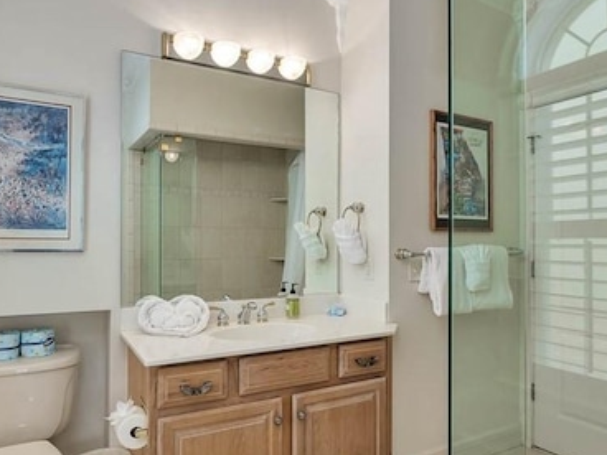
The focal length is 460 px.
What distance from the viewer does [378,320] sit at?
2251 millimetres

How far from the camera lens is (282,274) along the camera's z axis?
2.42 metres

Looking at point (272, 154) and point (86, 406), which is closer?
point (86, 406)

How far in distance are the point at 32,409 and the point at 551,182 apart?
2365mm

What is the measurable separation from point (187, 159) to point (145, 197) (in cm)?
27

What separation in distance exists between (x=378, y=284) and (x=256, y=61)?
1.27 m

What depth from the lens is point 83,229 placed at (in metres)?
1.97

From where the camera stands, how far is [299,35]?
2577 millimetres

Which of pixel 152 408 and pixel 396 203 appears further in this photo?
pixel 396 203

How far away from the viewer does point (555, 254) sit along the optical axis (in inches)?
81.4

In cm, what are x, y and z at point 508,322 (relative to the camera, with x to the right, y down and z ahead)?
(81, 38, 179)

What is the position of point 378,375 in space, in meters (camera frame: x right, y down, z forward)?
(0.34, 0.67, 2.03)

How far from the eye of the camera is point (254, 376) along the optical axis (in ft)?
5.58

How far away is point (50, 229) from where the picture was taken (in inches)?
75.5

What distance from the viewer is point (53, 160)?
195 centimetres

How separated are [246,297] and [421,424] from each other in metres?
1.13

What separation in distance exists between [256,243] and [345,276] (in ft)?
1.74

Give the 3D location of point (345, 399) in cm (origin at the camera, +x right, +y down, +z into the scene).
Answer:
(18, 74, 191)

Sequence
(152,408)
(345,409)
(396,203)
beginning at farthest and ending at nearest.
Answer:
(396,203)
(345,409)
(152,408)

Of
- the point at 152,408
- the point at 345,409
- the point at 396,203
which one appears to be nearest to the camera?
the point at 152,408

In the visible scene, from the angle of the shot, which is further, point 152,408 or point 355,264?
point 355,264

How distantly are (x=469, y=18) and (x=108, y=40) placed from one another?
1.50 meters

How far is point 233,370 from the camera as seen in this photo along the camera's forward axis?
1672 mm
